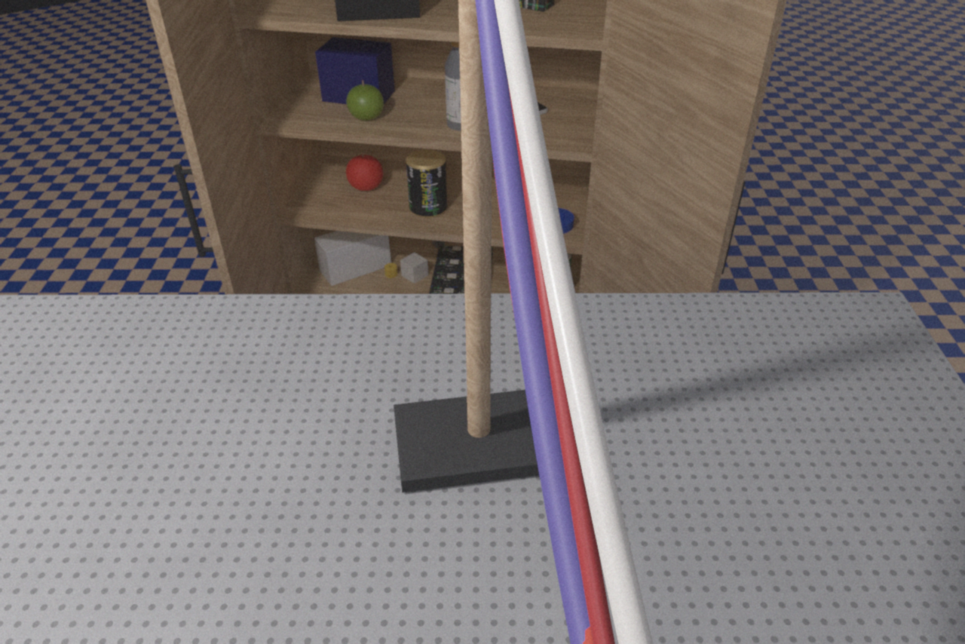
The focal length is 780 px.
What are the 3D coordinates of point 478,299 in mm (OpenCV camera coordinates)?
(-2, -12, 426)

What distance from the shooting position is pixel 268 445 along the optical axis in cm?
51.2

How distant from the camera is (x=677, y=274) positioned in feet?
3.943

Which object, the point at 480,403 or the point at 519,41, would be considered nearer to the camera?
the point at 519,41

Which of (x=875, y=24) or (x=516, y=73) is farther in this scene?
(x=875, y=24)

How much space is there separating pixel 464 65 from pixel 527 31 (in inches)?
36.49

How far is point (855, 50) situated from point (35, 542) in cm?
292.5

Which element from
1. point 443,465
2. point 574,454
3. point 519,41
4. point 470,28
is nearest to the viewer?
point 574,454

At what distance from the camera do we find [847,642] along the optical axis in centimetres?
40.7

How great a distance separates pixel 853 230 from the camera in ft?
5.987

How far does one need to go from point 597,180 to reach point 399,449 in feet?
3.009

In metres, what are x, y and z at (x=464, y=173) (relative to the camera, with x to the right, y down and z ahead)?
(-0.009, -0.073, 0.380)

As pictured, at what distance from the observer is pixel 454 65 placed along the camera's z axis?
4.233ft

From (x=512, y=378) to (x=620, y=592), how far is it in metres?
0.373

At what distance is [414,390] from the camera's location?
1.808 feet

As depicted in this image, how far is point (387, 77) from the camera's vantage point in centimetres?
143.9

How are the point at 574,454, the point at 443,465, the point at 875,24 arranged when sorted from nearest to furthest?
the point at 574,454, the point at 443,465, the point at 875,24

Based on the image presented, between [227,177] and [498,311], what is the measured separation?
0.750 meters

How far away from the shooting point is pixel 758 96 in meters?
0.955

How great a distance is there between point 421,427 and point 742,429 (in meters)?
0.215

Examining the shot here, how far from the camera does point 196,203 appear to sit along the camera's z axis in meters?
1.924

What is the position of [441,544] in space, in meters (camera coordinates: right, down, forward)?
(-0.024, 0.129, 0.453)
